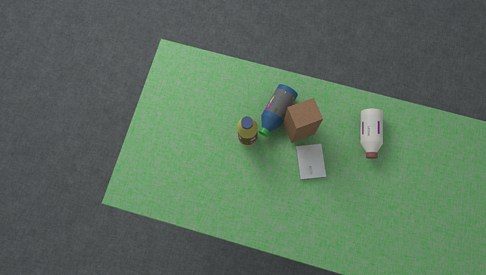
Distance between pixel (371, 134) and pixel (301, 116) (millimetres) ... 221
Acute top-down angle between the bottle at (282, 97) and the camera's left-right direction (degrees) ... 61
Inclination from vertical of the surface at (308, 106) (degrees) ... 90
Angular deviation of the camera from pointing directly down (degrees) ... 14
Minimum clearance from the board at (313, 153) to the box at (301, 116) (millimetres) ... 15
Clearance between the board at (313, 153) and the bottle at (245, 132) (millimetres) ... 110
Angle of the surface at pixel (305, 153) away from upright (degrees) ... 90
